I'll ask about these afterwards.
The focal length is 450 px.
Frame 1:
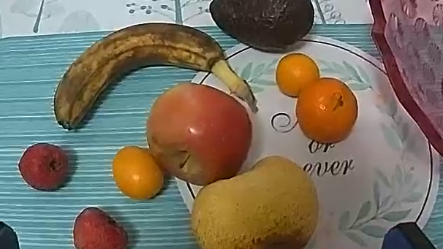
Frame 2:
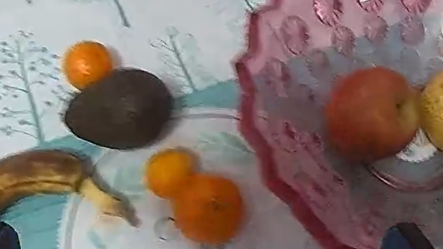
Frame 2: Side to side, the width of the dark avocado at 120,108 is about 6.9 cm.
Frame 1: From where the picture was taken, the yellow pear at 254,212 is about 22.1 cm away.
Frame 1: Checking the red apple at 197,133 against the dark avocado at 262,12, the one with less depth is the red apple.
